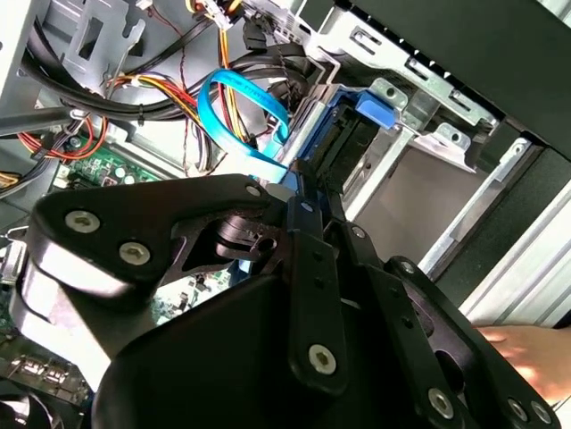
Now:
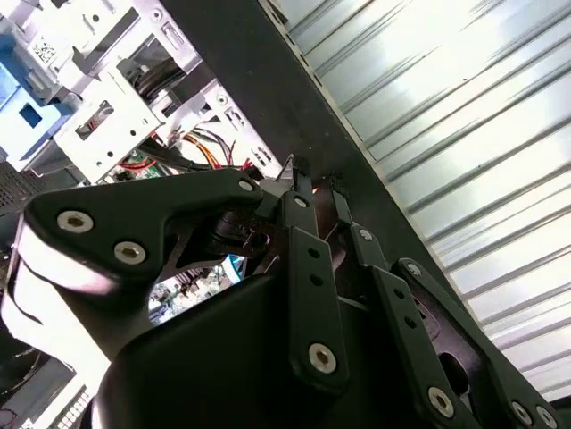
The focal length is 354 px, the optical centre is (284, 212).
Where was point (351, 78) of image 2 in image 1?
out of view
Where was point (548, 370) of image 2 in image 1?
out of view
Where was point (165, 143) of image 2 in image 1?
[100, 94]
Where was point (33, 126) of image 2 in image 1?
out of view
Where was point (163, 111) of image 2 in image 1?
[81, 53]
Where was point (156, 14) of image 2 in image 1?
out of view
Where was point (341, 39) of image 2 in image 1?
out of view
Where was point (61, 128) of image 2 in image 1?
out of view
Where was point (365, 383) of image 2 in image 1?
on the gripper
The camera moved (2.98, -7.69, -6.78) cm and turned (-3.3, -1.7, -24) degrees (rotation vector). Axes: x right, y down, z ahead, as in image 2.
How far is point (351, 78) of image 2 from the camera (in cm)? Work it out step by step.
Match in image 1: out of view, so can't triangulate
Depth ≈ 31.6 cm
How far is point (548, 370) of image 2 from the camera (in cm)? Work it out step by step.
Match in image 1: out of view, so can't triangulate
Depth ≈ 39.5 cm
